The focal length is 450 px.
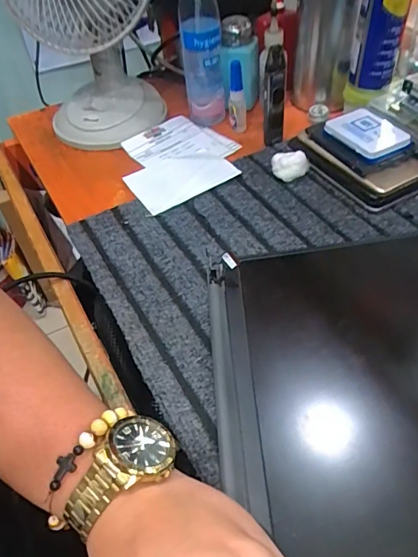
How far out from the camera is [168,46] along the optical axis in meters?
0.704

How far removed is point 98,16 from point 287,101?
25.8 cm

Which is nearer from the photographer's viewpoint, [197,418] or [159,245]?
[197,418]

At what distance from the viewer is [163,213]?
49.3cm

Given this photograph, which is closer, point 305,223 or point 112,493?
point 112,493

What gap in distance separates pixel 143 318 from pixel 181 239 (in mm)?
103

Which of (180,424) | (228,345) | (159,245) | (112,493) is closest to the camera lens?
(112,493)

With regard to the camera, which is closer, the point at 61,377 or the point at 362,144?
the point at 61,377

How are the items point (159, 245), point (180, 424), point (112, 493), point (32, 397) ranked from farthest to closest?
point (159, 245), point (180, 424), point (32, 397), point (112, 493)

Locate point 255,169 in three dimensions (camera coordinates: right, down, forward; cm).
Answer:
(5.4, -12.6, 53.6)

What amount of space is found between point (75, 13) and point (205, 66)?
0.507ft

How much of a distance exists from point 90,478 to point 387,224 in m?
0.365

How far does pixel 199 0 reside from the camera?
1.756 feet

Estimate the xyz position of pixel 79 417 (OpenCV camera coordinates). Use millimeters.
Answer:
(-78, 84, 270)

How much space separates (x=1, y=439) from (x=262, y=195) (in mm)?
355

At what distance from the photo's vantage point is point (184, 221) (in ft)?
1.583

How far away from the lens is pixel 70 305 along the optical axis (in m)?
0.425

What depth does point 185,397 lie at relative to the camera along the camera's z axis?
1.121 feet

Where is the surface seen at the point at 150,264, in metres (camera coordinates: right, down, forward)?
(-0.058, -0.013, 0.448)

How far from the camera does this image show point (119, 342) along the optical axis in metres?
0.427

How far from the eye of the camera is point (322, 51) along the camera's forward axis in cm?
58.6

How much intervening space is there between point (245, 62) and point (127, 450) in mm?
507

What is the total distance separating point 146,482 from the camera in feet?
0.819
